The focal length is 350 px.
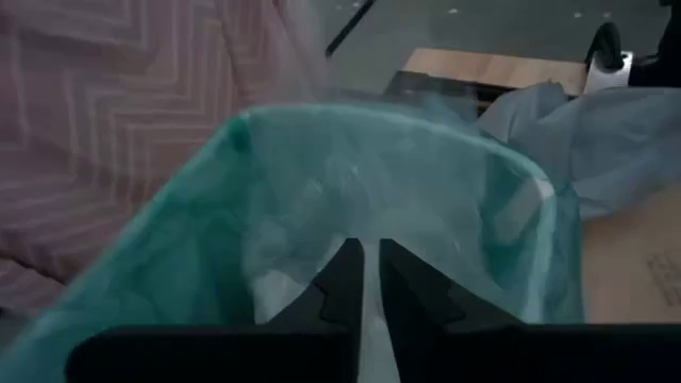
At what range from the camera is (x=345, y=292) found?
0.070m

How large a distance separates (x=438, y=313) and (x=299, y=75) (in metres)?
1.309

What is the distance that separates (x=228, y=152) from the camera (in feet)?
0.660

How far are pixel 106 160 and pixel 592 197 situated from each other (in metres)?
0.939

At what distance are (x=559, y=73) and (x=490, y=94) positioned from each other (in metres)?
0.127

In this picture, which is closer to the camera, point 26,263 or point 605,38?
point 605,38

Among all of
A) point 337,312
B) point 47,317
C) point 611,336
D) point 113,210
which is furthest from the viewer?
point 113,210

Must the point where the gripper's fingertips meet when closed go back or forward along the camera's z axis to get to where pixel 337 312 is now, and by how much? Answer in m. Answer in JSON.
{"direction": "back", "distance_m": 0.048}

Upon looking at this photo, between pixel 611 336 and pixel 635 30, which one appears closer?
pixel 611 336

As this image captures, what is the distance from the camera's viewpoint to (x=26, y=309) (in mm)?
711

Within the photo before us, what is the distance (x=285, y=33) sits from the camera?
1.155 meters

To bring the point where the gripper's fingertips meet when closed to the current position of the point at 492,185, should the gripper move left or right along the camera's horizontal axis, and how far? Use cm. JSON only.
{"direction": "right", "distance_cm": 5.9}

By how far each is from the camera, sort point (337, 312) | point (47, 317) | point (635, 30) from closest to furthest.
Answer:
point (337, 312)
point (47, 317)
point (635, 30)

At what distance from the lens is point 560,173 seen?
0.373 m

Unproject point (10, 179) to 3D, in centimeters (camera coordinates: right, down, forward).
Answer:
(-64.2, -2.9, 65.8)

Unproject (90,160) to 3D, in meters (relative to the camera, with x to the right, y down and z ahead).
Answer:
(-0.574, -0.079, 0.777)

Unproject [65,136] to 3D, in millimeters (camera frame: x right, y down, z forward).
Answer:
(-589, -123, 723)

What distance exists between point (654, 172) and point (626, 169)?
25mm

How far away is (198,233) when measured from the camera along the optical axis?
0.631ft

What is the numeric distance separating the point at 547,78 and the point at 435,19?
1.766 meters

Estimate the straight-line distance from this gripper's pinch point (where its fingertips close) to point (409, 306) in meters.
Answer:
0.035

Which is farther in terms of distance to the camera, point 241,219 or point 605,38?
point 605,38

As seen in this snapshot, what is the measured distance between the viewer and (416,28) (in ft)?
6.810

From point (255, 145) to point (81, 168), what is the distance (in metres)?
0.768

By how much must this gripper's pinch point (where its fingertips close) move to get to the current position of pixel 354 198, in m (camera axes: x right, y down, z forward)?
(-0.003, -0.017, 0.099)

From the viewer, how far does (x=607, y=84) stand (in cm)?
52.3

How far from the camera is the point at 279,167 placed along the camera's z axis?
220mm
